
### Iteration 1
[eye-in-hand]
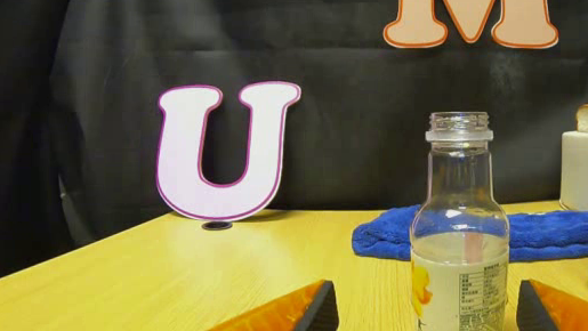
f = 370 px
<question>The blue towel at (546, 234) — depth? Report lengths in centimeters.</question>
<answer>Approx. 33.8cm.</answer>
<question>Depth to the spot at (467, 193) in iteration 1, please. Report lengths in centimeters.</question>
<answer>Approx. 17.7cm.</answer>
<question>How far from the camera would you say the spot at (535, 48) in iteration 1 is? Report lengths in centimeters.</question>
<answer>Approx. 53.6cm.</answer>

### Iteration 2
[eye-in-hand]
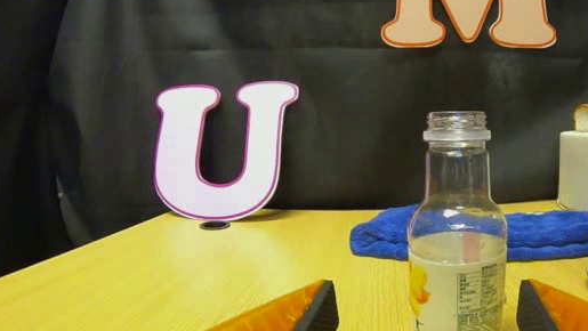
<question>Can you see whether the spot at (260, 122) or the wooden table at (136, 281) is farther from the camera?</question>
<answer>The spot at (260, 122).</answer>
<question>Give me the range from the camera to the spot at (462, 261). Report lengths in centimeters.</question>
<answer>Approx. 16.6cm.</answer>

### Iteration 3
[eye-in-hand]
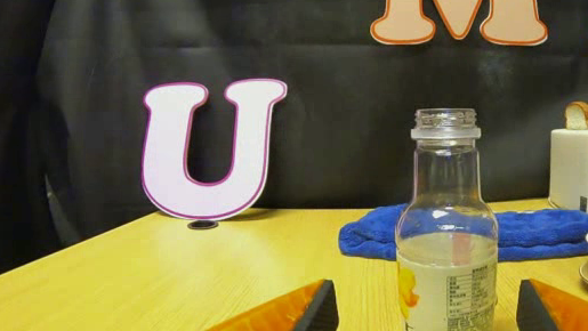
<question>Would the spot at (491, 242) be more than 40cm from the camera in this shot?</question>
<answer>No.</answer>

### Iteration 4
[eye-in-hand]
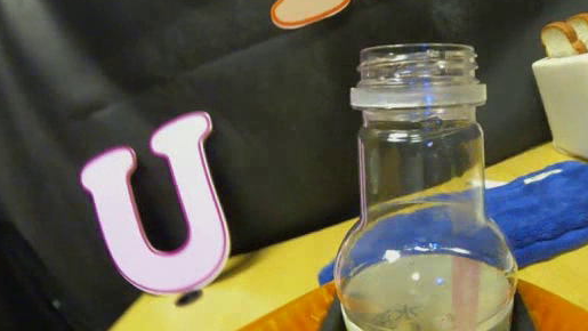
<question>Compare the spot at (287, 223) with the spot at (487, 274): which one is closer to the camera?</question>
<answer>The spot at (487, 274).</answer>
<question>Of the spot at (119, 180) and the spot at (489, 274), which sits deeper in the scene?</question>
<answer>The spot at (119, 180).</answer>

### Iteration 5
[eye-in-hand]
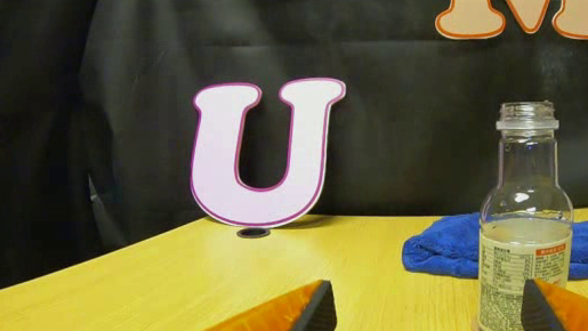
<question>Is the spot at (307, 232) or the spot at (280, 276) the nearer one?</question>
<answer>The spot at (280, 276).</answer>
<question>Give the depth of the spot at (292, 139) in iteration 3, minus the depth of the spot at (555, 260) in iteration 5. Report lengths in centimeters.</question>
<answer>52.8cm.</answer>
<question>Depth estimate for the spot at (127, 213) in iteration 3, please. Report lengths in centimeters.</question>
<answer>Approx. 77.6cm.</answer>
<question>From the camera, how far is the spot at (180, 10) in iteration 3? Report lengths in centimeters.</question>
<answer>Approx. 67.8cm.</answer>
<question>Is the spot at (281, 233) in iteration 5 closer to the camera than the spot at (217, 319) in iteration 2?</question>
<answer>No.</answer>
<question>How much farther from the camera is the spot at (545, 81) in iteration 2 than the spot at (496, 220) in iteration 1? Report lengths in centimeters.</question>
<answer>37.6cm.</answer>
